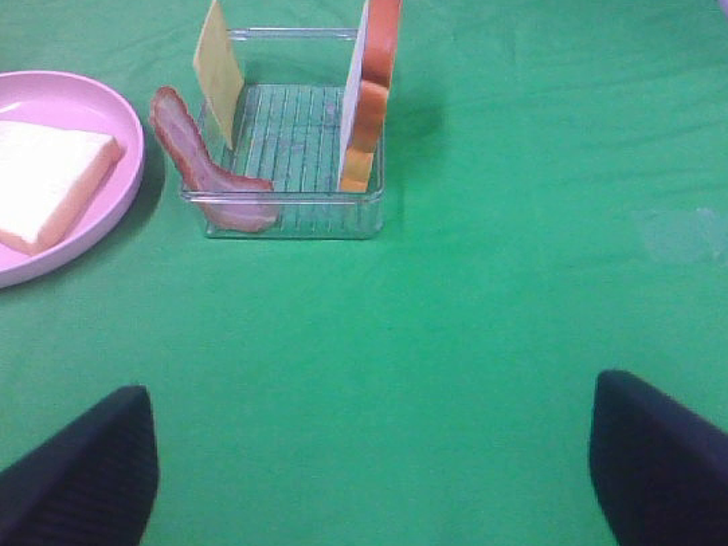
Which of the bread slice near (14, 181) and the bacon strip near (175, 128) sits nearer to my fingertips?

The bacon strip.

